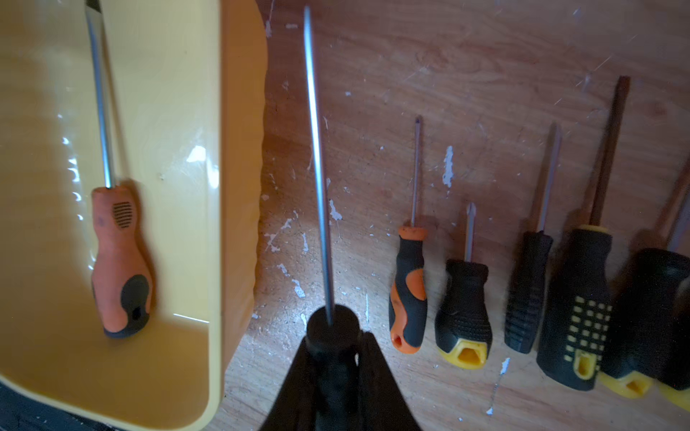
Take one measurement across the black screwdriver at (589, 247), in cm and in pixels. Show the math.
Real size ≈ 19.0 cm
Opposite edges: (565, 385), (619, 77)
Size in the image = √((619 − 565)² + (385 − 77)²) = 313 px
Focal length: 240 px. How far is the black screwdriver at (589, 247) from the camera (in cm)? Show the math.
Depth = focal length × real size / size in the image = 240 × 19.0 / 313 = 14.6 cm
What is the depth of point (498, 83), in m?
0.172
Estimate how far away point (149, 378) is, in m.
0.157
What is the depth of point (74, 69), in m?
0.148
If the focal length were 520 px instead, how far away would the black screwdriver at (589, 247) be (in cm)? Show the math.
Depth = focal length × real size / size in the image = 520 × 19.0 / 313 = 31.6 cm
